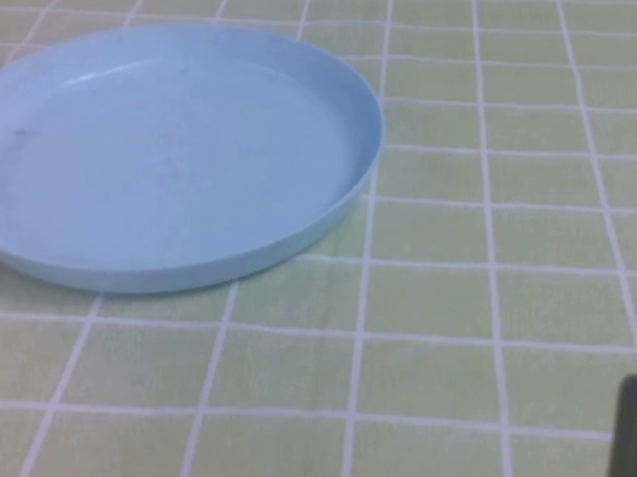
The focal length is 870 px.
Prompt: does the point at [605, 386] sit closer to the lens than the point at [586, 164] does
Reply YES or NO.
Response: YES

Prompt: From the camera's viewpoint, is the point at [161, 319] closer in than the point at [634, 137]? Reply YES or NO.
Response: YES

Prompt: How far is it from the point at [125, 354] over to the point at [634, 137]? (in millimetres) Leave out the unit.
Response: 247

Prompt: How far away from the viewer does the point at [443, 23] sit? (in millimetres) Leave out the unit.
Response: 476

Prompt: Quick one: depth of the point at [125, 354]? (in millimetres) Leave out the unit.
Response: 298

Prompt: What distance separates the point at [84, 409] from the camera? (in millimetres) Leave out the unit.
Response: 280

